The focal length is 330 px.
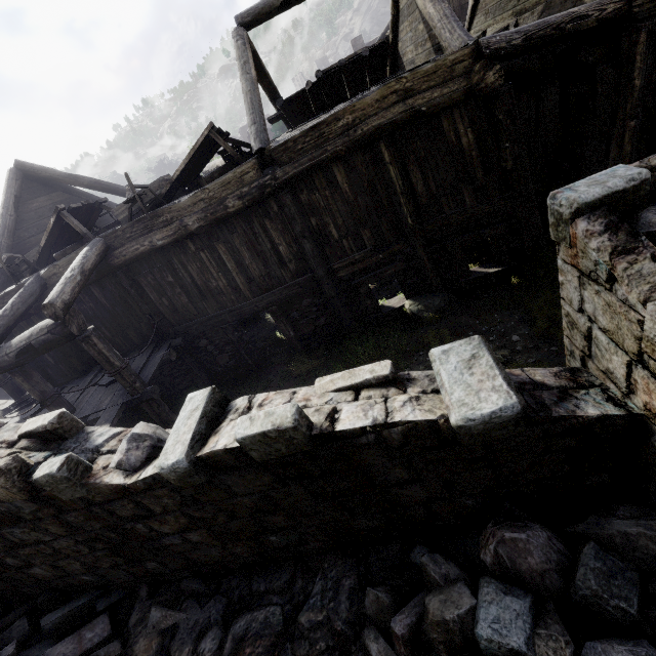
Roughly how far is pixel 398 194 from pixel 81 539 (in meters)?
7.80

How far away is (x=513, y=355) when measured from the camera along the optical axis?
6.34 metres

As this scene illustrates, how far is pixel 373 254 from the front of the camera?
322 inches

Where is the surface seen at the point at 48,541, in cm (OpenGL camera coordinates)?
(-323, -247, -379)

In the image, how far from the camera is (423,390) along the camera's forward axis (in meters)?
2.73

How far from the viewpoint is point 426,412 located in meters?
2.42

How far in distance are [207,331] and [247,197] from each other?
4.02 meters

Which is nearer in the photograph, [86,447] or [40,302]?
[86,447]

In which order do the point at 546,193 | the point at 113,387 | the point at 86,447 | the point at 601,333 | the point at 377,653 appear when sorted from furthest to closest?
the point at 546,193 → the point at 113,387 → the point at 86,447 → the point at 377,653 → the point at 601,333

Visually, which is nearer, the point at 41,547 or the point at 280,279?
the point at 41,547

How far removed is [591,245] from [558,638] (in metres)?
2.65

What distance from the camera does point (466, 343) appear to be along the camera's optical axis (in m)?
2.79

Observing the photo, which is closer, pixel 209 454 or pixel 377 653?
pixel 209 454

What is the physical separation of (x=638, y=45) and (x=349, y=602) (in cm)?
978

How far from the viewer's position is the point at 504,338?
6773 millimetres

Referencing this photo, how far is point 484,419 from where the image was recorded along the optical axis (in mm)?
2242

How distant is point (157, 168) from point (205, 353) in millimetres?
56826

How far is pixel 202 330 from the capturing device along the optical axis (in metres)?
9.39

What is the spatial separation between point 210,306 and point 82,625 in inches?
256

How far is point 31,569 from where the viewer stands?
4219mm

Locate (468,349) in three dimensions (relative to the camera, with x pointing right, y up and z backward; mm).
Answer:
(1175, -175, -2734)

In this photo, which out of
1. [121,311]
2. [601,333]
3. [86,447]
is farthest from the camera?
[121,311]

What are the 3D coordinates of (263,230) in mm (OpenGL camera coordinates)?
(-1549, 2367, -7930)
